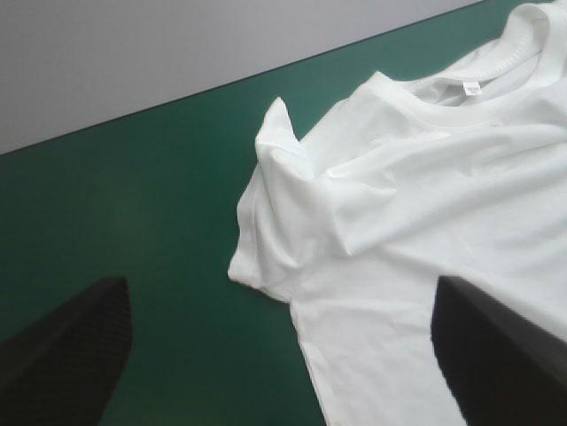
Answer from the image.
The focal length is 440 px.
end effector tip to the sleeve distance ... 11 in
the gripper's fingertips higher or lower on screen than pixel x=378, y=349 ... higher
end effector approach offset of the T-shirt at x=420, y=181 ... 11 in
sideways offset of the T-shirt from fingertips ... 5 in to the right
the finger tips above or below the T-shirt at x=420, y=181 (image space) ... below
